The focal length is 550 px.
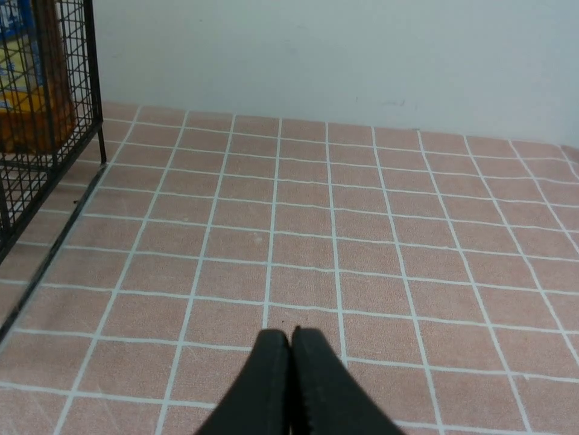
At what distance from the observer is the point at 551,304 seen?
382 mm

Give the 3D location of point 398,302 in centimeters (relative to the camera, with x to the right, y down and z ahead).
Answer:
(7.3, 5.7, 37.0)

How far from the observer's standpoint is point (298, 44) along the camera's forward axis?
54.4cm

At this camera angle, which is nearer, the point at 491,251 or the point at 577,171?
the point at 491,251

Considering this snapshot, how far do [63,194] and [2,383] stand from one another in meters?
0.189

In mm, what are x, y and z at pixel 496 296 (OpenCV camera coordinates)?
(143, 55, 384)

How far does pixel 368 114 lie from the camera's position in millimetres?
587

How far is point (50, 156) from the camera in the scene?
0.432 metres

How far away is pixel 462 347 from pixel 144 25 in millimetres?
412

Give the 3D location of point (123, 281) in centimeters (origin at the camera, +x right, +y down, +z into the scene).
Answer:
(-11.1, 4.3, 36.3)

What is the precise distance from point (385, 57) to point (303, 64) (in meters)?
0.081

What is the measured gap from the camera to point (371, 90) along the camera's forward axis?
571 millimetres

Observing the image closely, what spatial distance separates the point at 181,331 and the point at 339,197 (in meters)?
0.198

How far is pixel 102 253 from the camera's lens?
1.265 ft

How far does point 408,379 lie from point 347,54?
34.5cm

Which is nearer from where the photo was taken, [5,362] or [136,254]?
[5,362]

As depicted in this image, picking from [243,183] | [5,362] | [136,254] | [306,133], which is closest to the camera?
[5,362]

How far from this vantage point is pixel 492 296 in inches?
15.12

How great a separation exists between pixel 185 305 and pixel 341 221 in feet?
0.506

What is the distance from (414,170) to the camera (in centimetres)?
52.2

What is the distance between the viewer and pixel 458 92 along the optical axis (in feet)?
1.869

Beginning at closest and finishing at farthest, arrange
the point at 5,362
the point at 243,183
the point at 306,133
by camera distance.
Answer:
the point at 5,362 < the point at 243,183 < the point at 306,133

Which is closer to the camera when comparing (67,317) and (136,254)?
(67,317)
